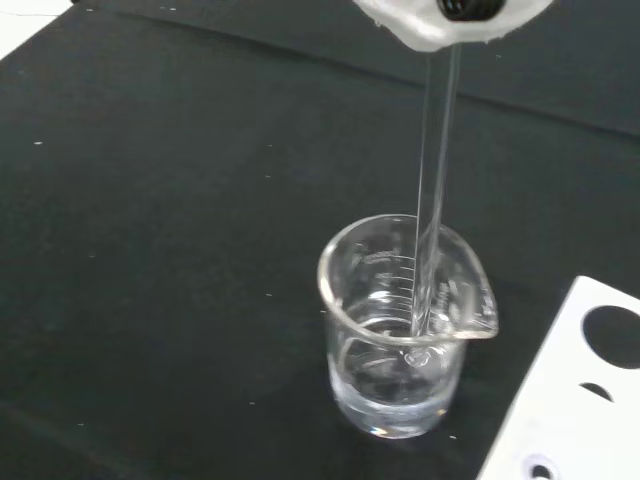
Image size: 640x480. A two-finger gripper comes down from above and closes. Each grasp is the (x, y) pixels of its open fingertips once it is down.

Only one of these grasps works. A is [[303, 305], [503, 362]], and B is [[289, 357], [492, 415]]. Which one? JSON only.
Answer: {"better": "A", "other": "slips"}

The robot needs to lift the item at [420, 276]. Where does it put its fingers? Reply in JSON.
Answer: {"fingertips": [[313, 281], [503, 320]]}

